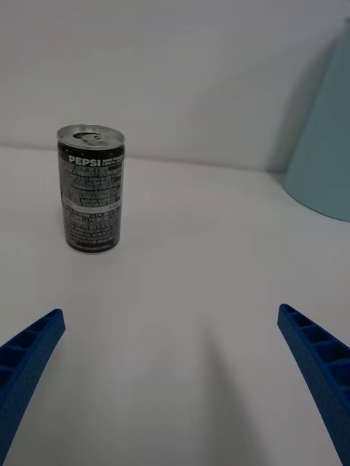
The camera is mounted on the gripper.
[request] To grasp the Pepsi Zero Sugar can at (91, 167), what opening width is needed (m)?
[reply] approx. 0.050 m
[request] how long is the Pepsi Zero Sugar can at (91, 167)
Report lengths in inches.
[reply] approx. 4.3 in
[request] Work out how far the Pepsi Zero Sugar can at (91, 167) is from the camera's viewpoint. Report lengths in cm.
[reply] approx. 21.4 cm
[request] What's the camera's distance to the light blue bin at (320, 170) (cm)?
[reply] approx. 38.6 cm
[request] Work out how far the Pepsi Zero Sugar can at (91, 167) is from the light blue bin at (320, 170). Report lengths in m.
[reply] approx. 0.314 m
